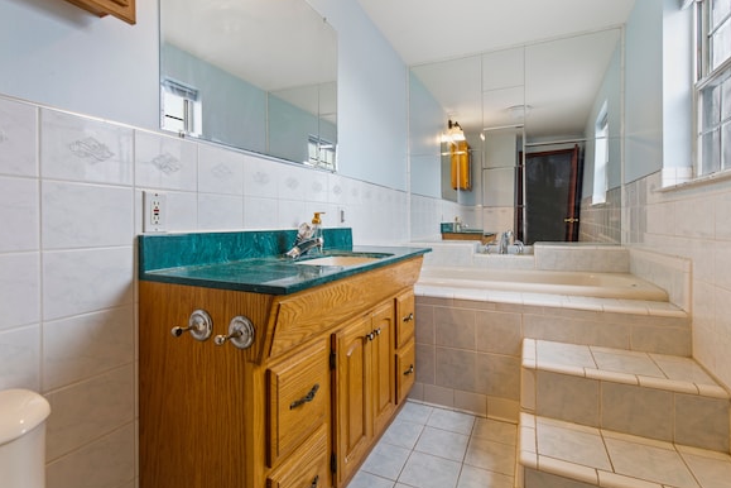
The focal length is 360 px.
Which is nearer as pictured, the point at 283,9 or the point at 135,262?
the point at 135,262

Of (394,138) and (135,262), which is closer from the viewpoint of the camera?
(135,262)

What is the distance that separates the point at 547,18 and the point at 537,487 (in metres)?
2.93

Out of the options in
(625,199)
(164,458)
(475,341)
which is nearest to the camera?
(164,458)

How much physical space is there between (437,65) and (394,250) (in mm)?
2269

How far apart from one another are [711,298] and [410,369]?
4.22ft

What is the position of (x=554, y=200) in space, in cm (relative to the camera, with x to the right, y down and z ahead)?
(167, -39, 323)

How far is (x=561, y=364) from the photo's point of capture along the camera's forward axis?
5.13ft

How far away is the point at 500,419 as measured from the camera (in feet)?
6.37

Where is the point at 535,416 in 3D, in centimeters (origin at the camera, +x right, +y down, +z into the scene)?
(70, 71, 153)

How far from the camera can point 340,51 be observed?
214 cm

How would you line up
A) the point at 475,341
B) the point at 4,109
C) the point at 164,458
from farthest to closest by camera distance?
the point at 475,341, the point at 164,458, the point at 4,109

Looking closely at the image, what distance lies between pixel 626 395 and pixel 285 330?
4.49 feet

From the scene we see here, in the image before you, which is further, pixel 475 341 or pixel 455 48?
pixel 455 48

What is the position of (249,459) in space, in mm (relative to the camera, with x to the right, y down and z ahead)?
(-279, 514, 853)

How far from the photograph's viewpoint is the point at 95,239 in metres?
0.89

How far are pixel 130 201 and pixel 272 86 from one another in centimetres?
90

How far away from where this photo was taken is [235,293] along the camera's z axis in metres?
0.85

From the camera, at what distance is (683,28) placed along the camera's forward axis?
6.10ft

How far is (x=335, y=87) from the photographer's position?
2057 millimetres

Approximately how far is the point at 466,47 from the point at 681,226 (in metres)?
2.19

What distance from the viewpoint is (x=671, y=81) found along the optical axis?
1885mm

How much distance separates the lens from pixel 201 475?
3.02 feet
